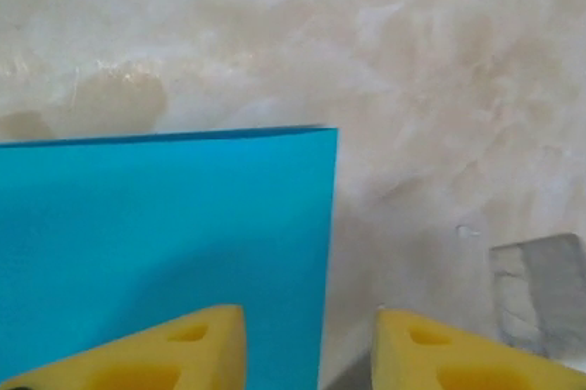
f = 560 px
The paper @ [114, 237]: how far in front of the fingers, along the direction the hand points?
4.3 centimetres in the pointing direction.
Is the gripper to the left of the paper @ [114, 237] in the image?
Nope.
